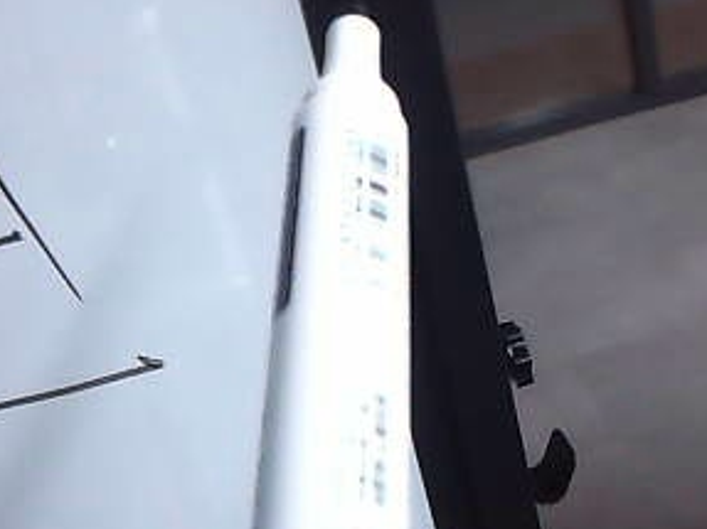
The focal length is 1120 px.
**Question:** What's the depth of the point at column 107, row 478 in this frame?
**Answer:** 0.39 meters.

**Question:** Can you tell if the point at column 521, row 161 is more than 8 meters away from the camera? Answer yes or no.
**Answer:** No.

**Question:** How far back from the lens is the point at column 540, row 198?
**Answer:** 2.98 meters.

